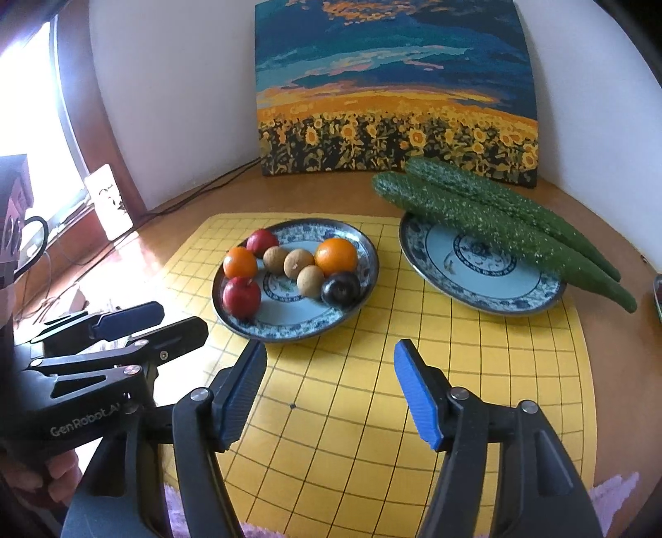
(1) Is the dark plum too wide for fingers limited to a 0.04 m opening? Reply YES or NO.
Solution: NO
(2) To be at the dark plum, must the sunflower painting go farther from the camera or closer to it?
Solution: Closer
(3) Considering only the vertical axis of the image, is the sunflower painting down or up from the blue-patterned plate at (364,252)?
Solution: Up
